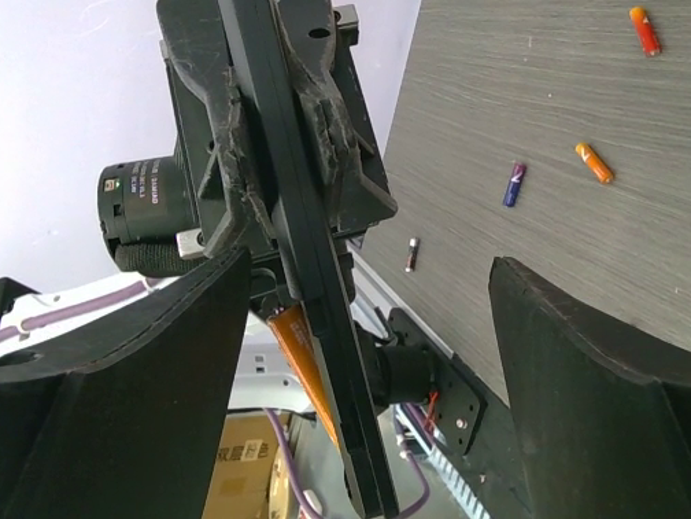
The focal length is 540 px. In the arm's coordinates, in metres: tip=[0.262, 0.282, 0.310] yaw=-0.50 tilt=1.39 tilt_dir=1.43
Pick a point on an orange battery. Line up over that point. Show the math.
Orange battery: at (583, 147)
Where the gripper would land: right of the picture
Offset right in the picture ≈ -0.155 m
Offset up in the picture ≈ 0.143 m
Picture right, in the arm's axes = (cos(yaw), sin(yaw)) = (cos(-0.50), sin(-0.50)) = (0.878, -0.479)
Picture up, in the arm's axes = (-sin(yaw), cos(yaw)) = (0.479, 0.878)
Move = offset right * picture right + offset up * picture up = -0.155 * (0.878, -0.479) + 0.143 * (0.479, 0.878) = (-0.068, 0.200) m
Goal = tip + move = (0.262, 0.282) + (-0.068, 0.200) = (0.194, 0.482) m
Distance to move = sqrt((-0.068)^2 + 0.200^2) = 0.211 m
Already lined up (within 0.02 m)? 0.211 >= 0.02, so no
